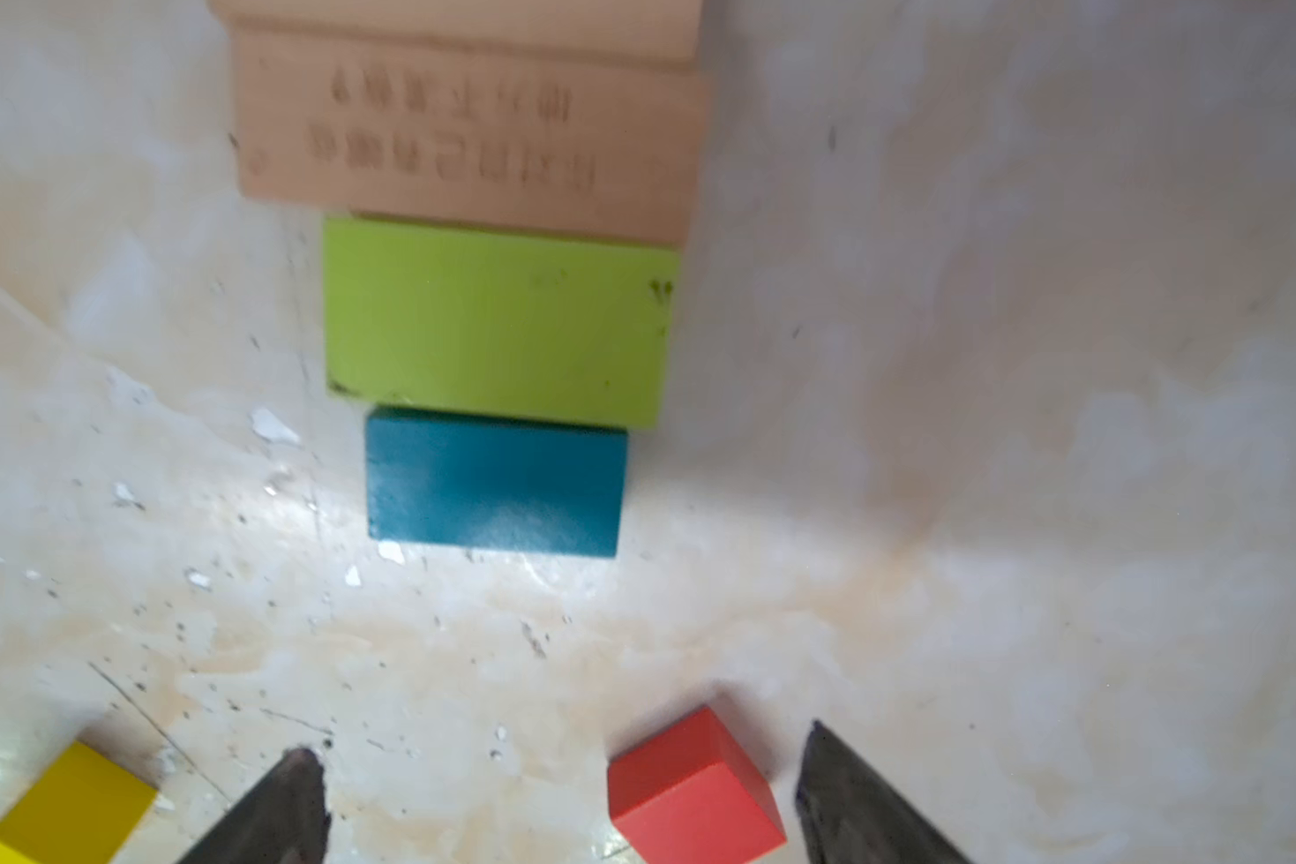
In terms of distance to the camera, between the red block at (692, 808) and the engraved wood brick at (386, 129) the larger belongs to the red block.
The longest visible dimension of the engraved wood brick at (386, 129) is 7 cm.
